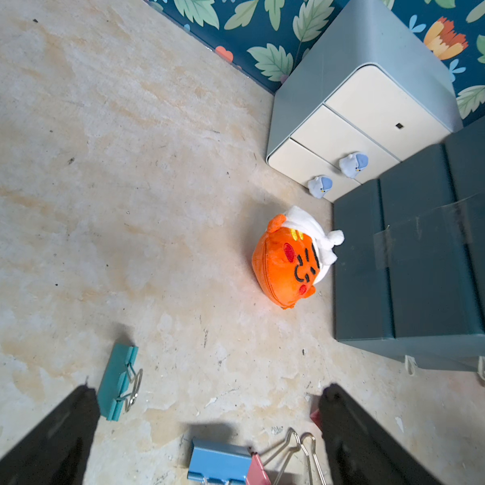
- Would a person facing the camera need to reach to their right to get the blue binder clip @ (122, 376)?
= yes
- If the blue binder clip switched sides relative to the gripper, would it end up on the camera's right?
= yes
- Suppose the drawer @ (327, 135) moved straight down the image without any sideways drift. Would it end up in the left half of the frame?
= no
- Which half of the photo would a careless crop have to discard to lose the drawer @ (327, 135), left or right?
= right
